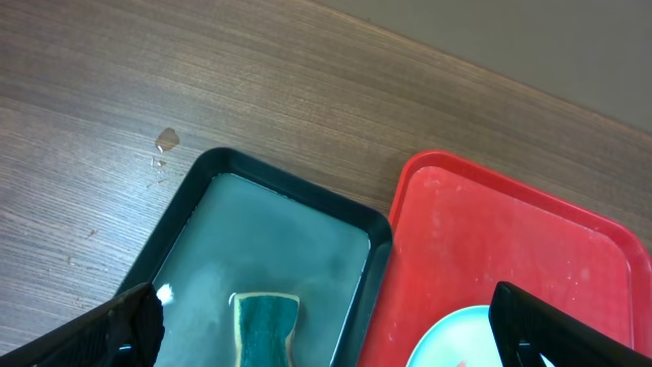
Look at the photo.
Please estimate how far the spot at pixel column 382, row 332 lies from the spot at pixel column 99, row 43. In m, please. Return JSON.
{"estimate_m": 0.418}
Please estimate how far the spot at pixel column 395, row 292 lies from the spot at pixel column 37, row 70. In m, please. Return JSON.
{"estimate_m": 0.420}
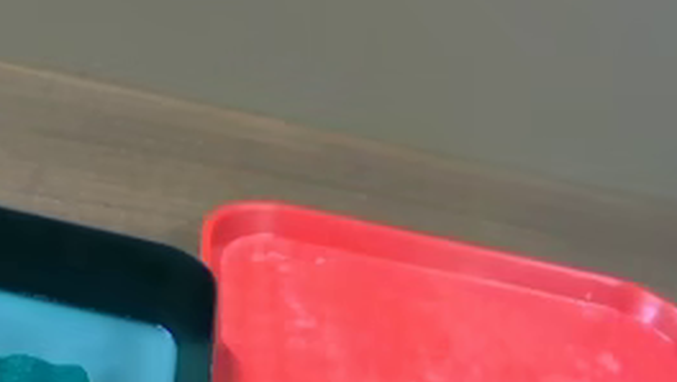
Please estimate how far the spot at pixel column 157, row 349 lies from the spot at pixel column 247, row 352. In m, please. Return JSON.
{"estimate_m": 0.043}
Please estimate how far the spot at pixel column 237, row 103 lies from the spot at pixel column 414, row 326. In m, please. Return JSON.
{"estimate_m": 0.260}
